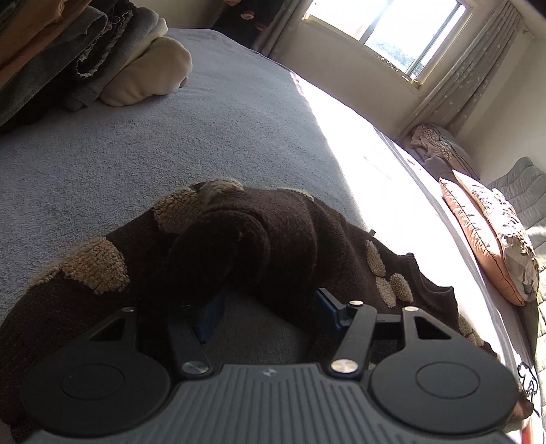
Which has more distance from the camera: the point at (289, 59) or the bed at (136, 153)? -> point at (289, 59)
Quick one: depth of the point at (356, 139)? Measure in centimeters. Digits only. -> 75.8
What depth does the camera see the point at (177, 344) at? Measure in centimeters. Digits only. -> 6.8
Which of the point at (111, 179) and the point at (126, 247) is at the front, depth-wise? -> point at (126, 247)
